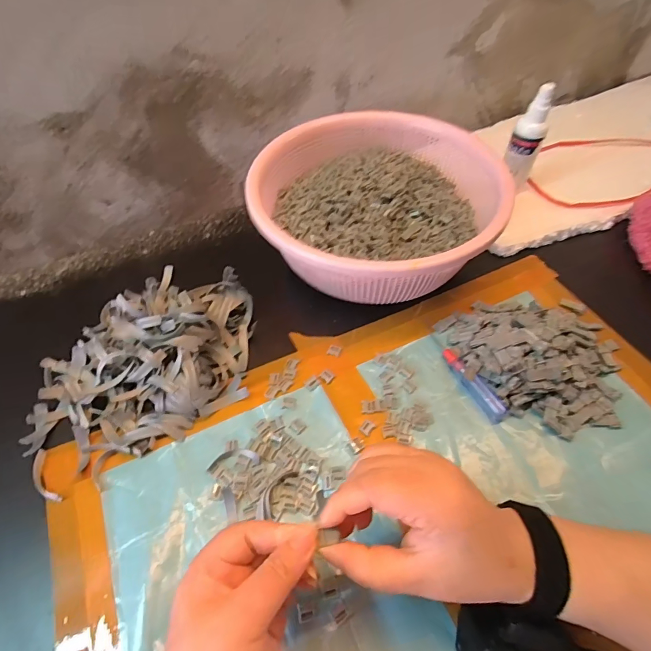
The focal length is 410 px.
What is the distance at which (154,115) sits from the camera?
1.480 ft

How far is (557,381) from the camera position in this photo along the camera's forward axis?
1.208 feet

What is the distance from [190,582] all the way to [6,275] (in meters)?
0.462

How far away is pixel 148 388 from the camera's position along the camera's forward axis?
0.382 metres

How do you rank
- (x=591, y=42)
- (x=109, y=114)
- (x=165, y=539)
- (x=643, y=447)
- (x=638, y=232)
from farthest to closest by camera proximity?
(x=591, y=42), (x=638, y=232), (x=109, y=114), (x=643, y=447), (x=165, y=539)

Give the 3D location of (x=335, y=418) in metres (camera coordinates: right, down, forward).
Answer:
(0.009, 0.087, 0.384)

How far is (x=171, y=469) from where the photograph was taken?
35.5cm

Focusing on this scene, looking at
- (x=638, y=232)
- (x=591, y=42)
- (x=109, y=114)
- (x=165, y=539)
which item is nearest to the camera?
(x=165, y=539)

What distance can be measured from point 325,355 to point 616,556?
0.885 feet

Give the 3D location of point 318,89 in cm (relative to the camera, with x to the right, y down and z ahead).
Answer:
(-0.8, -29.0, 50.6)

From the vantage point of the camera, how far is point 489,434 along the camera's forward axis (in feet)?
1.224

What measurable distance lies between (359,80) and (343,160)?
101 mm

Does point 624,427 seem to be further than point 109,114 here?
No

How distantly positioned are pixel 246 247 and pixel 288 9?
10.22 inches

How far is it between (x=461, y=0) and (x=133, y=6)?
1.235ft

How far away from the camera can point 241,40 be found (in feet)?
1.417

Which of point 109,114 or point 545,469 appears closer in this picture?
point 545,469

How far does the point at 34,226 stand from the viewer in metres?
0.480

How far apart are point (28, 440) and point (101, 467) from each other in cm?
7.1

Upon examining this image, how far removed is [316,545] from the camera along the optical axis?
0.238 m

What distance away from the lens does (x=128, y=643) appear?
0.932 ft

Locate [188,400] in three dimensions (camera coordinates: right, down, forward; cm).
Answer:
(-12.4, 6.7, 37.2)

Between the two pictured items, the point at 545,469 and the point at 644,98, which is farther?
the point at 644,98
